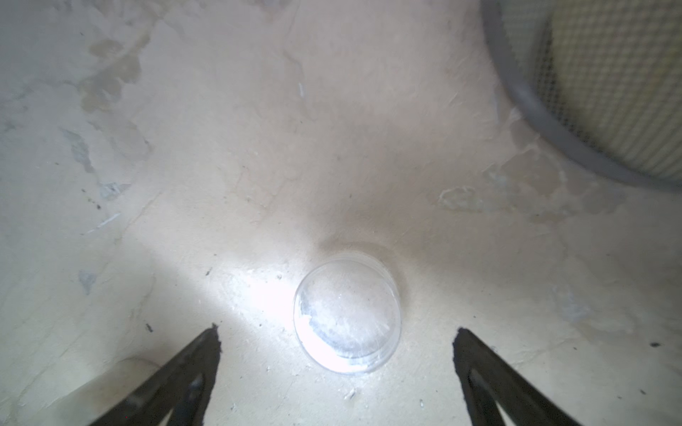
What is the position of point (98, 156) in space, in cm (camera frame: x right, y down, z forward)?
(-17.9, -3.9, 18.0)

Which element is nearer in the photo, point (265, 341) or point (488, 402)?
point (488, 402)

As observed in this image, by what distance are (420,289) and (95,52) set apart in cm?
27.8

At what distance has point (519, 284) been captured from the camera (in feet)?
0.449

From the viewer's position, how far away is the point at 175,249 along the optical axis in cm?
17.3

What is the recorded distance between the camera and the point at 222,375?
0.170 metres

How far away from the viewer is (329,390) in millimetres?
158

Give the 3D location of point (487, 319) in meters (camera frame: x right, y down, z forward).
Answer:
(0.088, 0.059, 0.140)

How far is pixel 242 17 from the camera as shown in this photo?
0.515ft

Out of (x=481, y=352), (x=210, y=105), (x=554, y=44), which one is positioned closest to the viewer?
(x=481, y=352)

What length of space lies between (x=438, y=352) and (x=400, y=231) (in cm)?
7.2

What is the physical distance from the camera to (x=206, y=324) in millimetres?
171

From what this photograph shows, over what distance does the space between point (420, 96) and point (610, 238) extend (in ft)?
0.410

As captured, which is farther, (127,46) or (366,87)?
(127,46)

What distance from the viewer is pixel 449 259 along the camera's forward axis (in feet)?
0.467

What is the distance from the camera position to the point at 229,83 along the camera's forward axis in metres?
0.160

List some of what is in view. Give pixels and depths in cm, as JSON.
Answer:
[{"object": "loose lid", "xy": [349, 314], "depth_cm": 15.3}]

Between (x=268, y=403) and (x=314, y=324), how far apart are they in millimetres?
64
